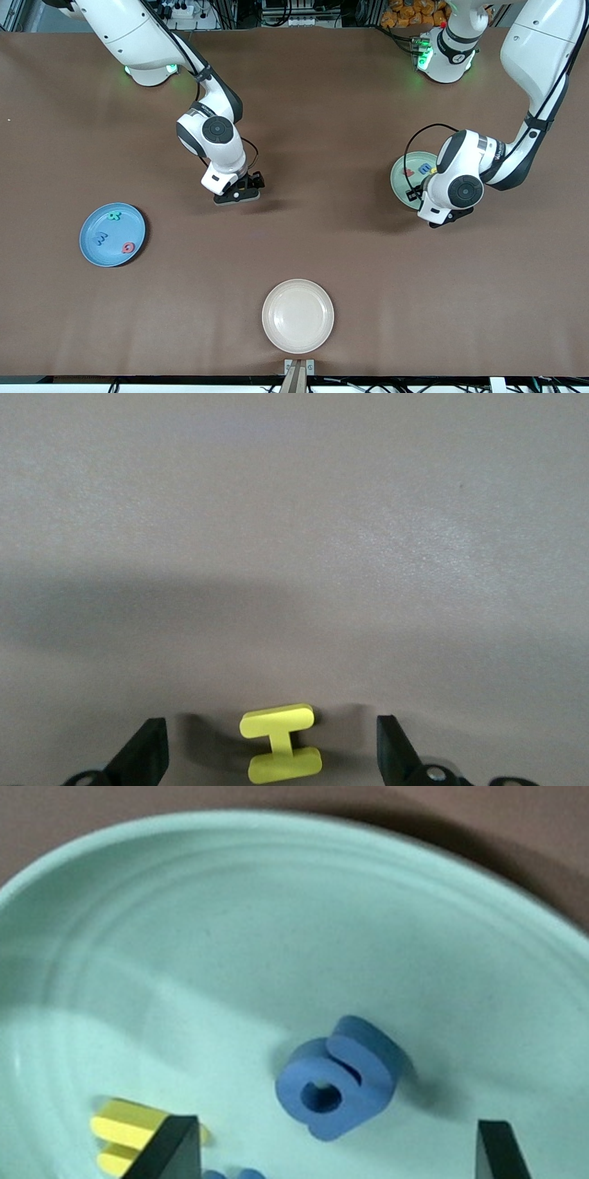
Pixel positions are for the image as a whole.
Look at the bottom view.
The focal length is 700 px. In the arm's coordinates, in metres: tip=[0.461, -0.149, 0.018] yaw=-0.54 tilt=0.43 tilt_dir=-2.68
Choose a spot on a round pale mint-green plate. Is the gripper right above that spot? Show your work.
Round pale mint-green plate: pixel (520, 957)
Where the gripper would land: (351, 1134)
Gap right in the image ≈ 0.039 m
Gap up in the image ≈ 0.052 m
Image right, in the arm's axes = (cos(yaw), sin(yaw)) = (cos(-0.54), sin(-0.54)) = (0.858, -0.514)
Image up, in the arm's axes = (-sin(yaw), cos(yaw)) = (0.514, 0.858)
Move = gap right * image right + gap up * image up = 0.039 * (0.858, -0.514) + 0.052 * (0.514, 0.858) = (0.060, 0.025) m
New position = tip + move = (0.461, -0.149) + (0.060, 0.025) = (0.521, -0.124) m
Length of the move = sqrt(0.060^2 + 0.025^2) = 0.065 m
Lined up (within 0.02 m)? 0.065 >= 0.02, so no
